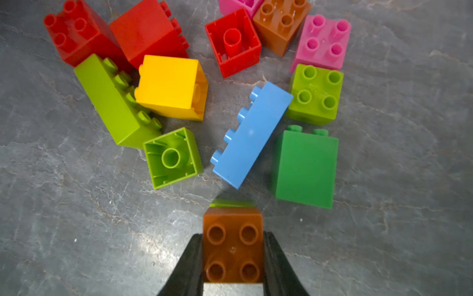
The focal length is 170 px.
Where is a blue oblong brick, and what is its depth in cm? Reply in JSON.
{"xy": [252, 134], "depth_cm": 10.2}
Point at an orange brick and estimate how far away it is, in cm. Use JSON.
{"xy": [232, 256], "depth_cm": 8.0}
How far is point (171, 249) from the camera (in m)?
0.13
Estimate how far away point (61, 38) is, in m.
0.11
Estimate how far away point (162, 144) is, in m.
0.12
